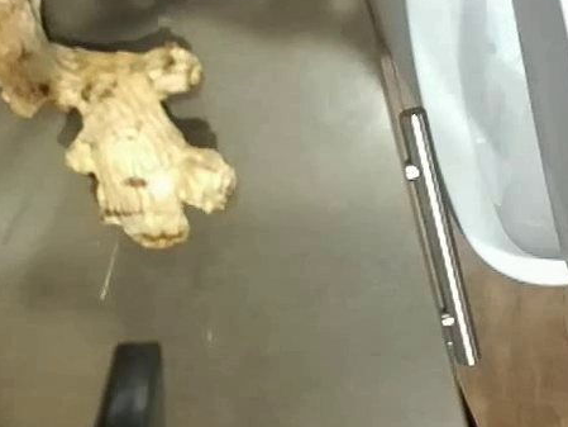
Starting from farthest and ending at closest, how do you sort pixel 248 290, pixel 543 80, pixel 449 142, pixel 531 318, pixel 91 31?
pixel 531 318, pixel 449 142, pixel 543 80, pixel 248 290, pixel 91 31

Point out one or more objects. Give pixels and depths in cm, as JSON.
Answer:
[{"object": "ginger root", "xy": [125, 127], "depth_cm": 24.6}]

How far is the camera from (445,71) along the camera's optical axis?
25.06 inches

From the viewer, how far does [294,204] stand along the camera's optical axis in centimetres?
27.6

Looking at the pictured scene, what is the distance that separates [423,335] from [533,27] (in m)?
0.202

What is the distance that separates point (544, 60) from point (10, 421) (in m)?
0.276

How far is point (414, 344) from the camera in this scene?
11.59 inches

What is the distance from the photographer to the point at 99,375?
0.295 m

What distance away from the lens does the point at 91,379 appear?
29.5 cm

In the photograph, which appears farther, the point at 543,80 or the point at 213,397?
the point at 543,80

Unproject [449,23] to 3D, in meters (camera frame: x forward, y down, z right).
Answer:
(0.626, -0.123, 0.108)

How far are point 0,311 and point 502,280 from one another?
112.5 centimetres

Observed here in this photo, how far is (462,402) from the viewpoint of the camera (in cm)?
30.5

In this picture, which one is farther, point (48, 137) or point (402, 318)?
point (402, 318)

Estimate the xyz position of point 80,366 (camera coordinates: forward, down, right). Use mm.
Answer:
(293, 49, -66)

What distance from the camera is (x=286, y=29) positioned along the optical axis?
0.257 meters

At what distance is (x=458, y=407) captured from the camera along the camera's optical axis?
304 millimetres

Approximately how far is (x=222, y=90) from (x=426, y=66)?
38.9cm
